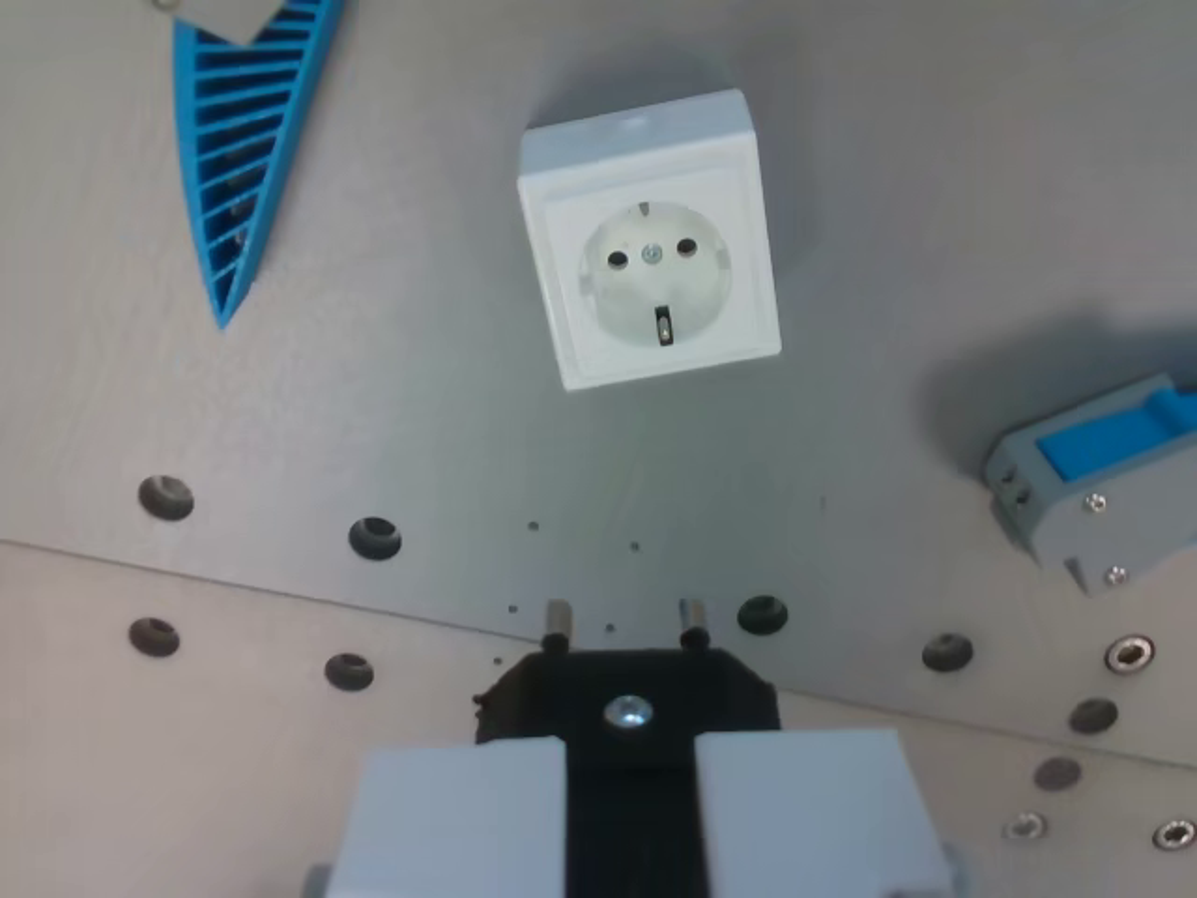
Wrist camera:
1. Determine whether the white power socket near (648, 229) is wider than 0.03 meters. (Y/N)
Y
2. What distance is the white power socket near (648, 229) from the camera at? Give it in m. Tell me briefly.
Its depth is about 0.304 meters.
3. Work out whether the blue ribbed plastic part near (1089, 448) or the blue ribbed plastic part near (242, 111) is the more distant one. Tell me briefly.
The blue ribbed plastic part near (1089, 448) is further away.
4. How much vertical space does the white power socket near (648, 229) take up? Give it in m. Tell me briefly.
Its top is 0.049 meters up.
